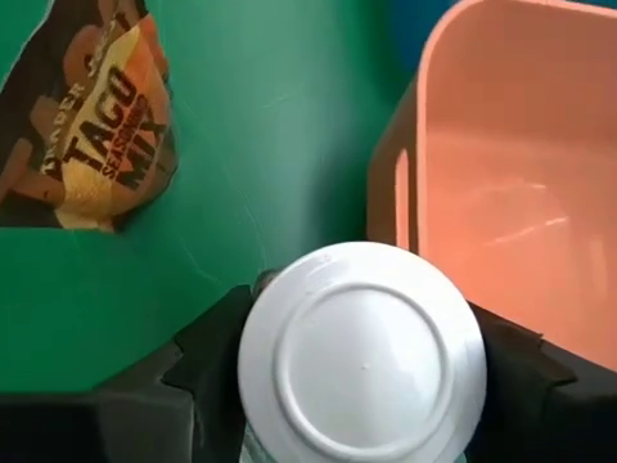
**So how much further back is the salmon bin near (555,193) than the point at (489,45), then (inches)? Round it.**
2 in

**i need the depth for the white-capped jar near (363,358)
Report lengths in inches. Round it.**
3 in

**Find the distance between the point at (409,45) and the camera. Report lengths in inches. Round it.**
9 in

**Distance of the point at (203,153) from the lens (inches)? Round it.**
8 in

**If I'm looking through this camera, how far away is the point at (525,106) (inches)? Round it.**
7 in

**Camera-to-point at (369,344) range (inches)? Round it.**
3 in

